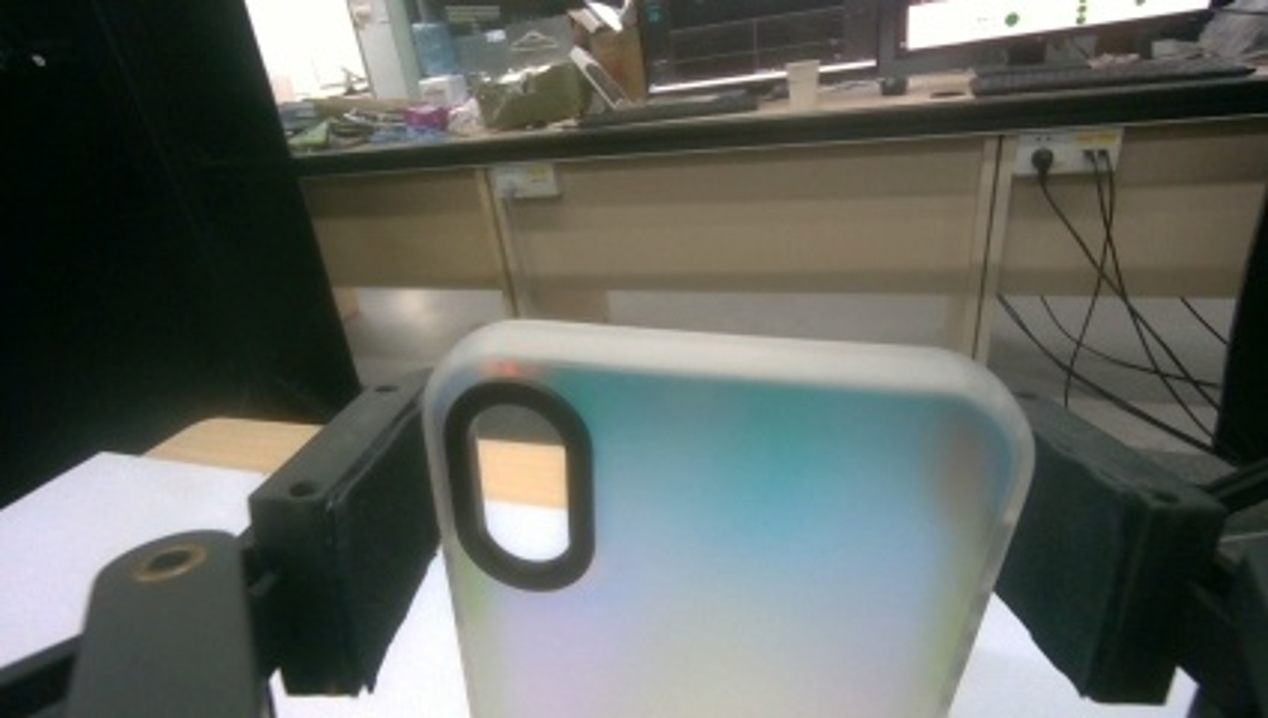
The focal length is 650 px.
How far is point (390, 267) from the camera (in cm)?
192.9
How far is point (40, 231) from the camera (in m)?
1.14
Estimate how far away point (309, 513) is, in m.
0.07
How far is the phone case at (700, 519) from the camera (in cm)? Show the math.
Physical span ~ 6.7 cm
Edge pixels: (438, 519), (1018, 519)
Span in pixels = 1018 - 438 = 580 px
Depth = focal length * physical span / span in pixels = 650 * 6.7 / 580 = 7.5 cm
